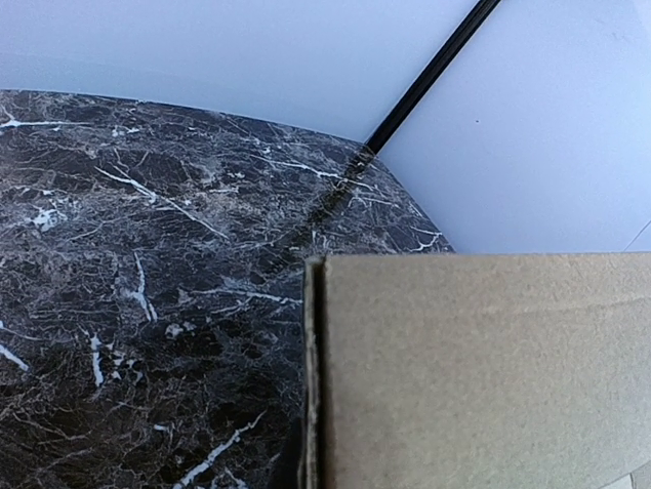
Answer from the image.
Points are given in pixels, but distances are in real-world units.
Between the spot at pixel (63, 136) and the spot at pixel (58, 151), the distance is 3.0 cm.
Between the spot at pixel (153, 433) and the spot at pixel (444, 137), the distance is 82.1 cm.
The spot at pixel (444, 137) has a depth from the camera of 79.6 cm.
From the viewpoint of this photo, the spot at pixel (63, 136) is 31.5 cm away.
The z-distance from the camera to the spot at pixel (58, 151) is 29.9 cm.
